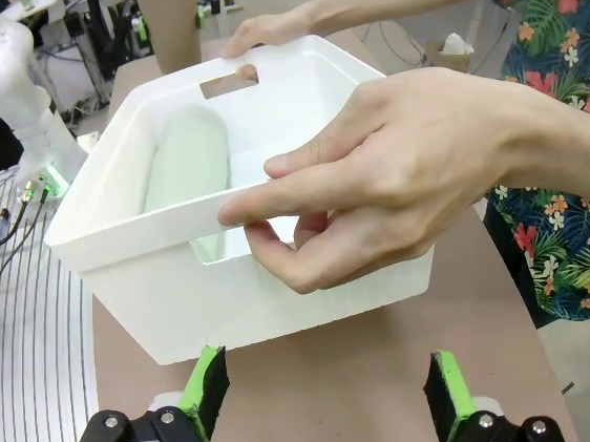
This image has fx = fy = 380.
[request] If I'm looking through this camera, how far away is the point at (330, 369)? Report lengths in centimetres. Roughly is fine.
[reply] 43 centimetres from the camera.
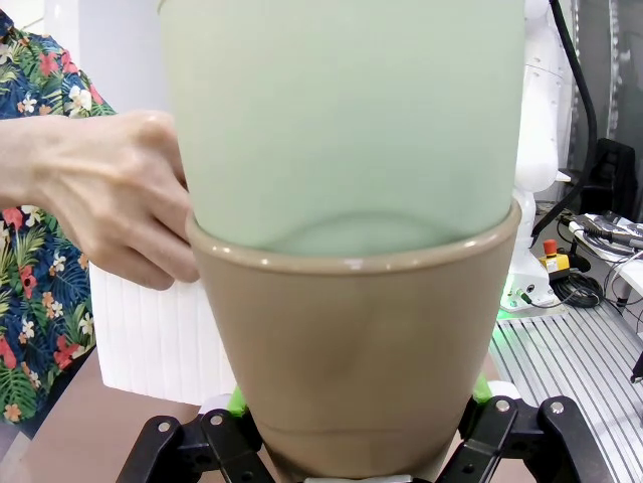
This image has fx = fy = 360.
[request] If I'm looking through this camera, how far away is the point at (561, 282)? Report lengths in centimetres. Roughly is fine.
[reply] 83 centimetres from the camera.
